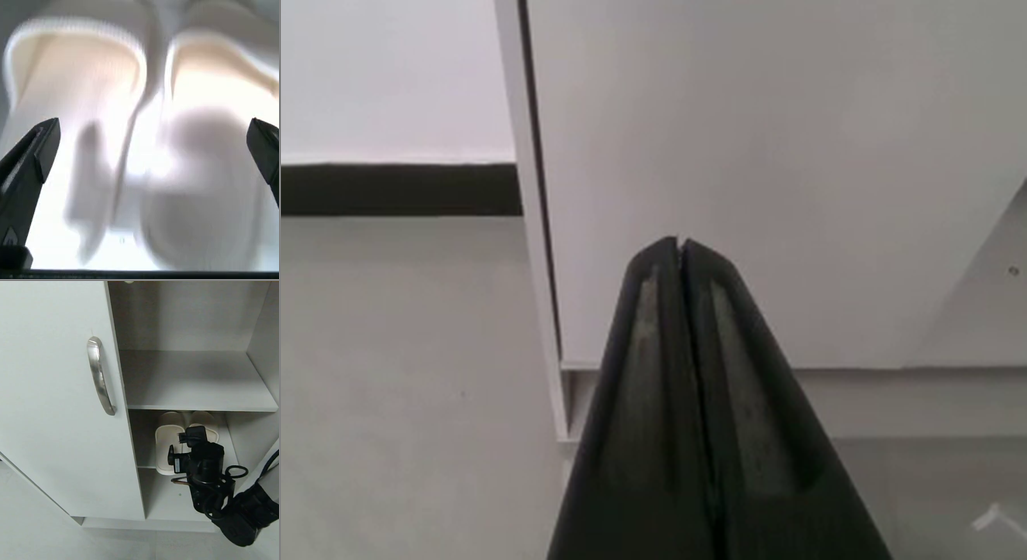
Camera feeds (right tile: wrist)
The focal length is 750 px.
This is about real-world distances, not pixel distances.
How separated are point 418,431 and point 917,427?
1.525 feet

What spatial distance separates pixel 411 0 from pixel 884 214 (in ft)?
1.431

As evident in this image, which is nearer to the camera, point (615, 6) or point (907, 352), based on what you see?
point (615, 6)

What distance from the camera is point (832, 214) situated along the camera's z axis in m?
0.436

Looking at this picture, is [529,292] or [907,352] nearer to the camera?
[907,352]

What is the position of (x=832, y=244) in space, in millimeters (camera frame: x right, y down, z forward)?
(106, -21, 457)

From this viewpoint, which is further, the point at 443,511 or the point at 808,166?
the point at 443,511

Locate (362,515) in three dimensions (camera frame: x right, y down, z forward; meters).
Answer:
(-0.259, 0.207, 0.633)

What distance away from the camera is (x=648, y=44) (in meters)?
0.338

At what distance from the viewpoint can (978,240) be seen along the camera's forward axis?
457 millimetres

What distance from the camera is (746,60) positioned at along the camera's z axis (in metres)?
0.349

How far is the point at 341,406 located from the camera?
68.7 centimetres

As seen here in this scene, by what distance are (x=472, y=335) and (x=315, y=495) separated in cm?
20.5

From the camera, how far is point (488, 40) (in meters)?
0.655

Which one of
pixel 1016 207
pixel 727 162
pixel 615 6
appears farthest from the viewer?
pixel 1016 207

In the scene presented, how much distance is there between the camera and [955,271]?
483 mm

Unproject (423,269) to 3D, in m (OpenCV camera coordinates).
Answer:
(-0.248, -0.010, 0.777)

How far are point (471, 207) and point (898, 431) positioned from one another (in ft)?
1.616

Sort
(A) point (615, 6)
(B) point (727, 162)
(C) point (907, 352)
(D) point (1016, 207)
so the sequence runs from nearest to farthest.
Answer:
(A) point (615, 6)
(B) point (727, 162)
(C) point (907, 352)
(D) point (1016, 207)

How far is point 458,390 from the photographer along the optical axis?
0.705m

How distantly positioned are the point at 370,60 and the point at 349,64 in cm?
2.1

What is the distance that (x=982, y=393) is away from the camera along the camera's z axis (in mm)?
721

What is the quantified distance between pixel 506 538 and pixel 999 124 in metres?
0.494
